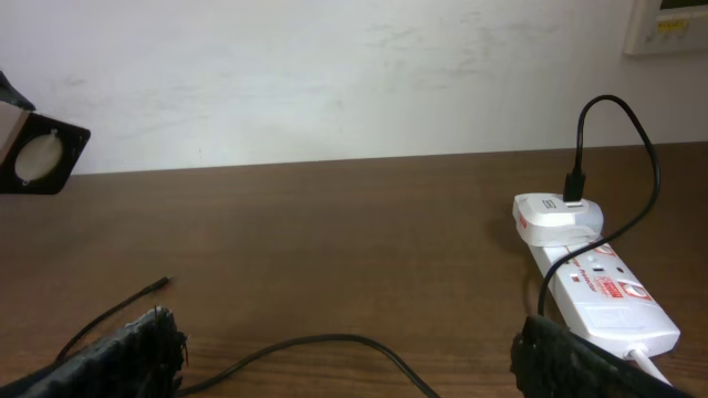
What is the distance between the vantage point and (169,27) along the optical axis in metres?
0.555

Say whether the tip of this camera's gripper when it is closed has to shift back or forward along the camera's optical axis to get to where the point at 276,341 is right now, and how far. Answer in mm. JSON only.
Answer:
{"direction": "forward", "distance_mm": 211}

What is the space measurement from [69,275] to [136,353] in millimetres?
445

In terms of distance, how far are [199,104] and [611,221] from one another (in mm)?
623

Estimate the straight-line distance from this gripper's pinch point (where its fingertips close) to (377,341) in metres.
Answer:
0.219

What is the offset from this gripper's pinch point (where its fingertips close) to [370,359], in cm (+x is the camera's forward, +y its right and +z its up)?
(18.6, 1.5, -9.2)

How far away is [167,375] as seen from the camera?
0.090 m

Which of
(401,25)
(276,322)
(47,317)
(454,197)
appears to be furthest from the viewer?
(401,25)

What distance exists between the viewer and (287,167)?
63.3 centimetres

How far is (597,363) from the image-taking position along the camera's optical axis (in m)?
0.066

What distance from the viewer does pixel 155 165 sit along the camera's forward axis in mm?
679

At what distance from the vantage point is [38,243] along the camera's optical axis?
1.596 feet

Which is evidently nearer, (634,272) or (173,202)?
(634,272)

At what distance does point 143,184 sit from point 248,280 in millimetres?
379

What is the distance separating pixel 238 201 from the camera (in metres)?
0.537

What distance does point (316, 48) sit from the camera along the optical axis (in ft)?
1.814

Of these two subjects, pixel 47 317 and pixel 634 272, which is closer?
pixel 634 272

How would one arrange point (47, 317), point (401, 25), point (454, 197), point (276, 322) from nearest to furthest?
point (276, 322) → point (47, 317) → point (454, 197) → point (401, 25)

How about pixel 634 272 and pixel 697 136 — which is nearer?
pixel 634 272

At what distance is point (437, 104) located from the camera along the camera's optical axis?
22.80 inches

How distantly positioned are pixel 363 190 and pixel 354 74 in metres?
0.189

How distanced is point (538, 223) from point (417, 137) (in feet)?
1.021

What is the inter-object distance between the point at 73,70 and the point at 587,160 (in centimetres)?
84.9

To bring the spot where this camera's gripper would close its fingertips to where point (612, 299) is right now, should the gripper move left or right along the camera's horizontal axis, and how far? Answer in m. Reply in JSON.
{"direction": "right", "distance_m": 0.203}

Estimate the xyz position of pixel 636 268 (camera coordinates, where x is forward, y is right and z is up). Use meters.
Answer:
(0.337, 0.271, -0.067)

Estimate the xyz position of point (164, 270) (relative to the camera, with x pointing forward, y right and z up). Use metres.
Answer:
(0.408, -0.213, -0.083)

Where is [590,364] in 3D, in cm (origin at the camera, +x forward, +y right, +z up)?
(6.7, 4.5, -3.2)
